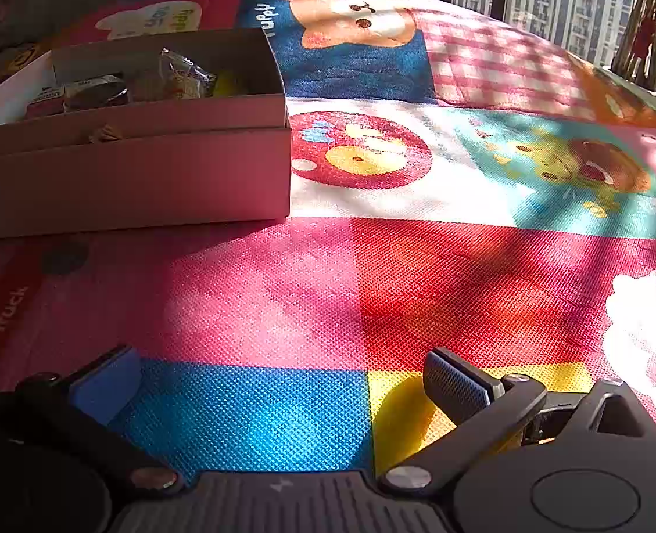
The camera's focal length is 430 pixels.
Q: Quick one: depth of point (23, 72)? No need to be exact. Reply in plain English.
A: Measured from the camera, point (23, 72) is 0.25 m away.
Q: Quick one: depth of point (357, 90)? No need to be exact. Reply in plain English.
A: Measured from the camera, point (357, 90) is 0.39 m away.
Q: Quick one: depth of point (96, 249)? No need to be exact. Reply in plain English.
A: Measured from the camera, point (96, 249) is 0.20 m away.
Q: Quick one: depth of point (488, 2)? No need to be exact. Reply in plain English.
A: Measured from the camera, point (488, 2) is 2.60 m away.
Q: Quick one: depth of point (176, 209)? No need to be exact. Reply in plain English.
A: Measured from the camera, point (176, 209) is 0.21 m away.
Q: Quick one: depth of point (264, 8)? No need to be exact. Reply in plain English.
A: Measured from the camera, point (264, 8) is 0.41 m away.
